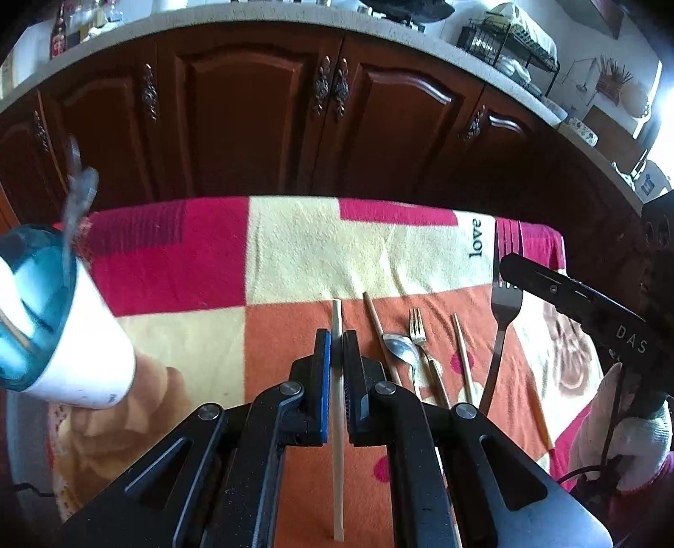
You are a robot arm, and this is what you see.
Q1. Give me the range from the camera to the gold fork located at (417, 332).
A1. Approximately 10.3 inches.

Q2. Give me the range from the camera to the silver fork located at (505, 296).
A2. Approximately 5.3 inches.

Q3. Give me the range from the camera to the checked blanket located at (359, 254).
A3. Approximately 10.9 inches.

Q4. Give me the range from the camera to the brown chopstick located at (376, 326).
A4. Approximately 10.1 inches.

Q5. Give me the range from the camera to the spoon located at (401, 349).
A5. Approximately 9.3 inches.

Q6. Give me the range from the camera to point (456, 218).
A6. Approximately 12.4 inches.

